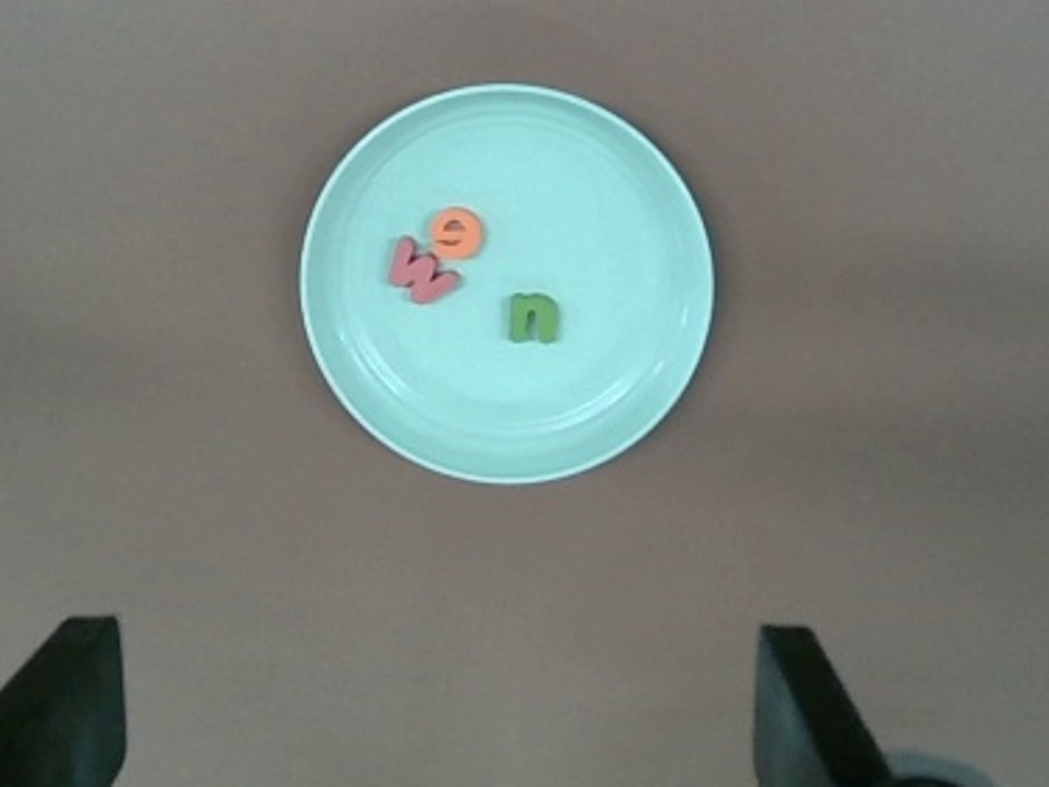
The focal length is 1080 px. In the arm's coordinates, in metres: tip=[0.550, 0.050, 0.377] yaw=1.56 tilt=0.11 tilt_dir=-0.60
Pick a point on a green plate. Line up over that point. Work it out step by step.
Green plate: at (626, 375)
Where the gripper would land: (538, 217)
Error right in the picture ≈ 0.044 m
Error up in the picture ≈ -0.082 m
Picture right, in the arm's axes = (cos(yaw), sin(yaw)) = (cos(1.56), sin(1.56)) = (0.011, 1.000)
Picture up, in the arm's axes = (-sin(yaw), cos(yaw)) = (-1.000, 0.011)
Move = error right * picture right + error up * picture up = 0.044 * (0.011, 1.000) + (-0.082) * (-1.000, 0.011) = (0.082, 0.043) m
Goal = tip + move = (0.550, 0.050) + (0.082, 0.043) = (0.632, 0.093) m
Length of the move = sqrt(0.082^2 + 0.043^2) = 0.093 m
Lined up to begin with (within 0.02 m)? 0.093 >= 0.02, so no
